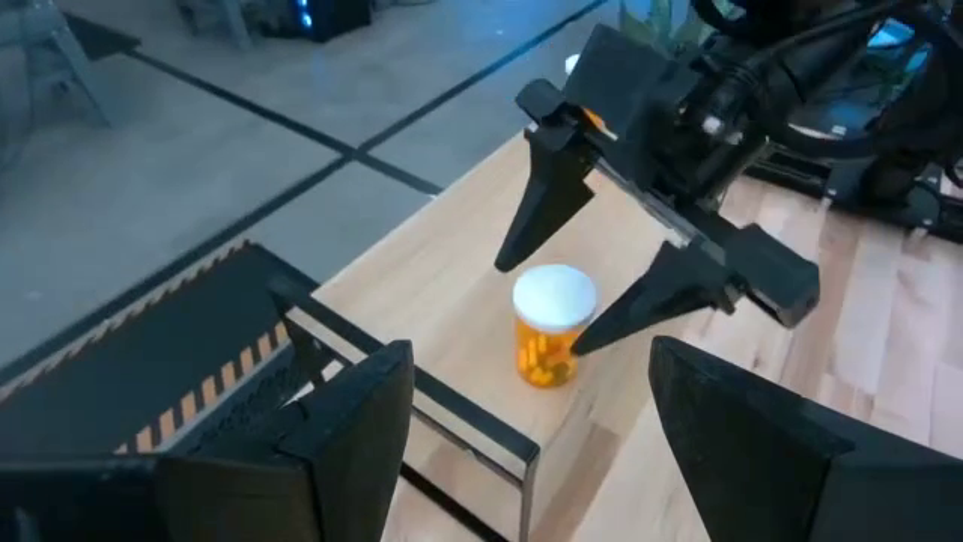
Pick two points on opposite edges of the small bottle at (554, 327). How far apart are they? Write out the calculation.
True size ≈ 7.3 cm
Endpoints: (554, 265), (554, 386)
Size in pixels = 386 − 265 = 121 px
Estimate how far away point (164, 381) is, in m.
1.42
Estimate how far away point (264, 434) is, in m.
0.06
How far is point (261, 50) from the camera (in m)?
3.05
